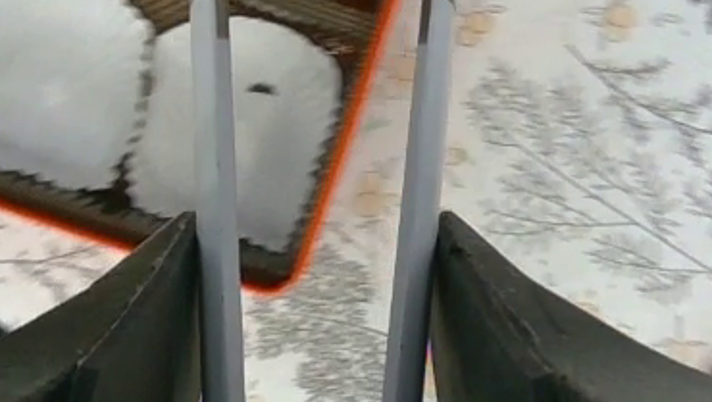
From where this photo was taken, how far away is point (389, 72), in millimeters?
Close to 356 mm.
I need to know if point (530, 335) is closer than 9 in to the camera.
Yes.
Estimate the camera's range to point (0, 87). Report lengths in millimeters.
That's 346 mm.
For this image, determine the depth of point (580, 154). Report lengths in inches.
Depth: 14.3 in.
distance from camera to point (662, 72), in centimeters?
It's 36.0 cm away.
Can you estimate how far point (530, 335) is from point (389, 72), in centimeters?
~27.3 cm
